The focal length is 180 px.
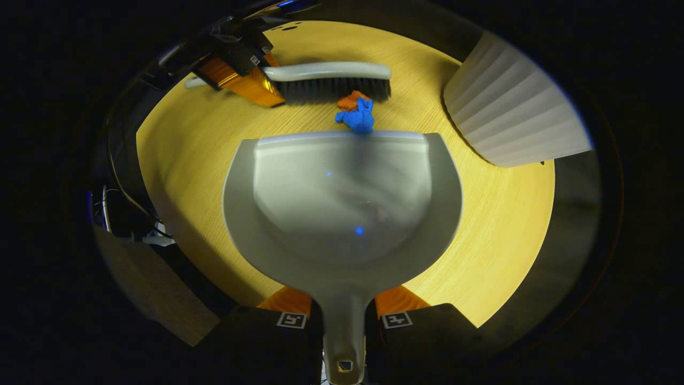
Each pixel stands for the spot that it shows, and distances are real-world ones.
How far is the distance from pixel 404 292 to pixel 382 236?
0.067 metres

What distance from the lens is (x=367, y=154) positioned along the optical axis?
165mm

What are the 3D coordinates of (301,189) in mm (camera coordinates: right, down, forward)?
(-41, -8, 164)

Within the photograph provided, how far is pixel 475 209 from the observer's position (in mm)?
182

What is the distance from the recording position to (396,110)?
19.9 cm

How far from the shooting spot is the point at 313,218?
6.23 inches

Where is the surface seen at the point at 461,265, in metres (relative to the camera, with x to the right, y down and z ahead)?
(0.163, 0.107, 0.176)

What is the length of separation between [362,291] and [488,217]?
217mm

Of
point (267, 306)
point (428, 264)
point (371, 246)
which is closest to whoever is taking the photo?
point (267, 306)

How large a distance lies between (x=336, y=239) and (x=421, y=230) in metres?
0.080

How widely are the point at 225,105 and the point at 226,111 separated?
20mm

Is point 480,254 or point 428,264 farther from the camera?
point 480,254

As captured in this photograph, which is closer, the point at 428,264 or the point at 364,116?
the point at 428,264

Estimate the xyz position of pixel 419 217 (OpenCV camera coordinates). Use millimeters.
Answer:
(74, 23, 154)

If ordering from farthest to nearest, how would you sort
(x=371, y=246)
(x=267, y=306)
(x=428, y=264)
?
(x=371, y=246)
(x=428, y=264)
(x=267, y=306)

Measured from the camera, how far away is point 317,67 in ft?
0.452

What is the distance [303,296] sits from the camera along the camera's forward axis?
0.096m

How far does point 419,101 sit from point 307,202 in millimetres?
229

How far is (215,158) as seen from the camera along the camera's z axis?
198 millimetres

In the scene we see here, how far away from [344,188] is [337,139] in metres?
0.057

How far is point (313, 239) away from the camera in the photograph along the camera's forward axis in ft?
0.502

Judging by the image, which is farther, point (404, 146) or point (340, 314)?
point (404, 146)

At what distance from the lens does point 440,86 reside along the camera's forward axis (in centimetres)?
20.3
